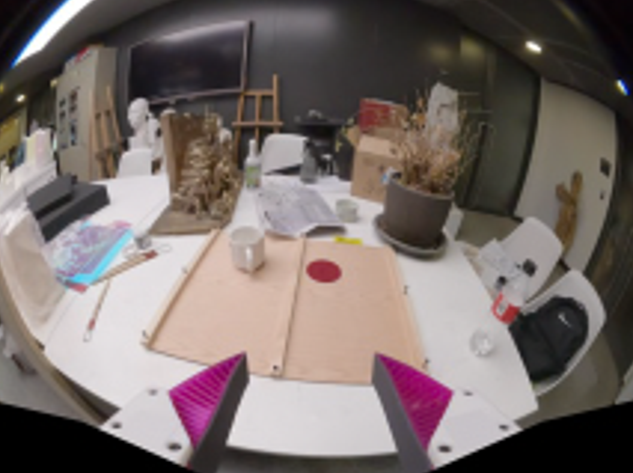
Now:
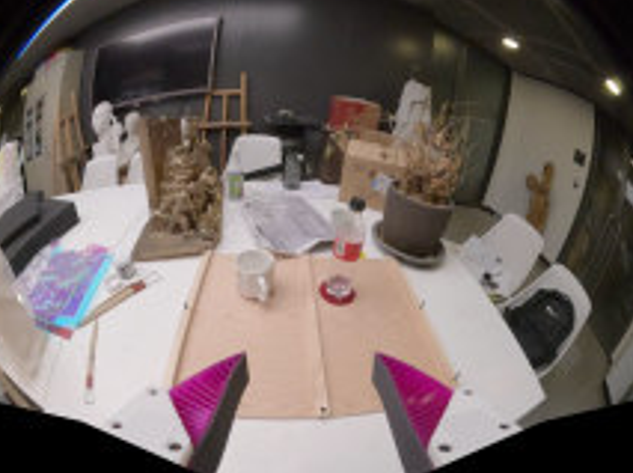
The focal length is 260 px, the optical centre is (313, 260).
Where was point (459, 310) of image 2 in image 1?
[449, 301]
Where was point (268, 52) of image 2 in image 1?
[299, 54]
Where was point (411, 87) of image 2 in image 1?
[438, 90]
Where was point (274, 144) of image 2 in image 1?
[299, 142]
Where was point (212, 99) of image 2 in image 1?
[245, 99]
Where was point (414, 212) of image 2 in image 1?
[409, 200]
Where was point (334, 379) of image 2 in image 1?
[297, 344]
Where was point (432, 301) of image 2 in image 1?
[420, 289]
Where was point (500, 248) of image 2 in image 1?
[520, 253]
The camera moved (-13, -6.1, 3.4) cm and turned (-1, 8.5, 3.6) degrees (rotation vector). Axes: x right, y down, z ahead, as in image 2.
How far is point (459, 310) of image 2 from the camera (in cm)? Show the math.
Match in image 1: (449, 301)
Lens distortion: too large to triangulate
Estimated depth: about 62.6 cm
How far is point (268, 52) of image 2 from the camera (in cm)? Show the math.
Match in image 1: (299, 54)
Lens distortion: too large to triangulate
Estimated depth: about 184.2 cm
